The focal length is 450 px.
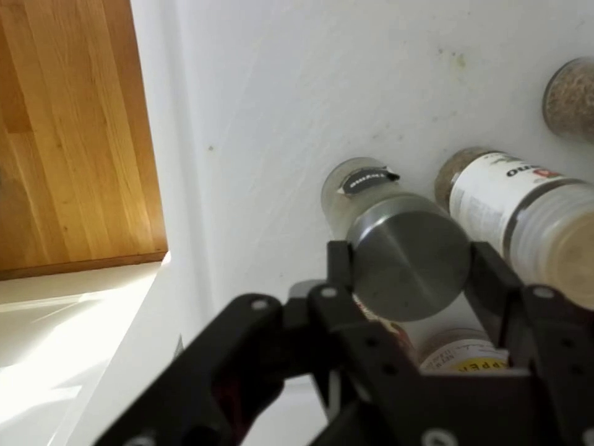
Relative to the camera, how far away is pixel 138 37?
0.722ft

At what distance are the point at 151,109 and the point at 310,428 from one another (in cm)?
22.2

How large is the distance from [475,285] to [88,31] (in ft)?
3.845

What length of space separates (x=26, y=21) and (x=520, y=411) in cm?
128.5

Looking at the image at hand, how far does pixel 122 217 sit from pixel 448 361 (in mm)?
1137

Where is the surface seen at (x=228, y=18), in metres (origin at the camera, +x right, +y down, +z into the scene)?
(-0.032, -0.097, 0.218)

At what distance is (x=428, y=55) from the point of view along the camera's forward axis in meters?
0.227

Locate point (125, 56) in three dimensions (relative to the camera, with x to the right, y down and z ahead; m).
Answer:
(-0.405, -0.395, 1.103)

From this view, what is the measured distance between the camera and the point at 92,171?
1.198 metres

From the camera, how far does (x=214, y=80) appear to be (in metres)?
0.227

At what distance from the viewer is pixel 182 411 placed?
0.084 m

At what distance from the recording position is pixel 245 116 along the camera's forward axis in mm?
232

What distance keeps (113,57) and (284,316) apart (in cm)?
114.9

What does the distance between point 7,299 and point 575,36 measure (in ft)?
4.293

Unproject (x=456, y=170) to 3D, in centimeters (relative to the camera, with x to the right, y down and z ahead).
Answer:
(8.3, -2.8, 23.2)

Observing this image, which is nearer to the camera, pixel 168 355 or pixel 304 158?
pixel 304 158

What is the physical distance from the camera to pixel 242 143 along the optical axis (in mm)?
237

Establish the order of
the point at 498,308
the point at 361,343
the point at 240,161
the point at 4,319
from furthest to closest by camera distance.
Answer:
the point at 4,319, the point at 240,161, the point at 498,308, the point at 361,343

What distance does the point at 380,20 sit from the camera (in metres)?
0.220

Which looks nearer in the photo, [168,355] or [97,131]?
[168,355]

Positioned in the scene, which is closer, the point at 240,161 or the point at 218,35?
the point at 218,35

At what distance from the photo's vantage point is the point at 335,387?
0.341 ft

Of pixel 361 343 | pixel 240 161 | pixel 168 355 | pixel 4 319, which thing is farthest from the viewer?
pixel 4 319
